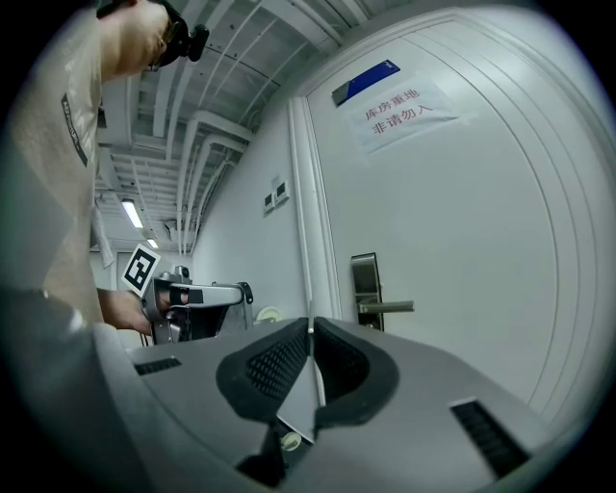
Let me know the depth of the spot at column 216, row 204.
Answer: 1.688 m
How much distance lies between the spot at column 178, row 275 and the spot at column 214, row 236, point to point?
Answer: 1.785 m
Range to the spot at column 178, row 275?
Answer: 0.184 m
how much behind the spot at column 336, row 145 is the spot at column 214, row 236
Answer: 1.195 m
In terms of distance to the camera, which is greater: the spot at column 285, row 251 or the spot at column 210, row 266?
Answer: the spot at column 210, row 266
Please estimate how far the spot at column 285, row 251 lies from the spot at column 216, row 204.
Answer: 1.671 m
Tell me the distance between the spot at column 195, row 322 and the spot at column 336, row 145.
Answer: 0.611 m
